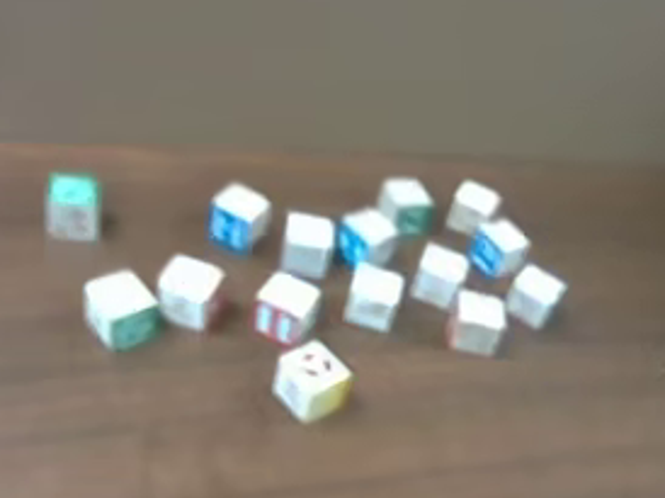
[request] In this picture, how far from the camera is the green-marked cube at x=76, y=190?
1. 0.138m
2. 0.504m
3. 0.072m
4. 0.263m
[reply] 2.
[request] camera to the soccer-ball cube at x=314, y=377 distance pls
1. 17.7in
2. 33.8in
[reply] 1.
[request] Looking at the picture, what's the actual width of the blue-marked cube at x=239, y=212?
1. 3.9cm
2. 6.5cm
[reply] 1.
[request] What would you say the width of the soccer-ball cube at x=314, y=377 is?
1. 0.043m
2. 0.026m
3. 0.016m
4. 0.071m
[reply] 1.
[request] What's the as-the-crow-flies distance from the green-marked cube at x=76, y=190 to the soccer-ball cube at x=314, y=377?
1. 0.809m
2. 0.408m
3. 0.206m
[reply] 3.
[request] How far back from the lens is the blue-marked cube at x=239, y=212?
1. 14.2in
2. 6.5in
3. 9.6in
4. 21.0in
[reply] 4.
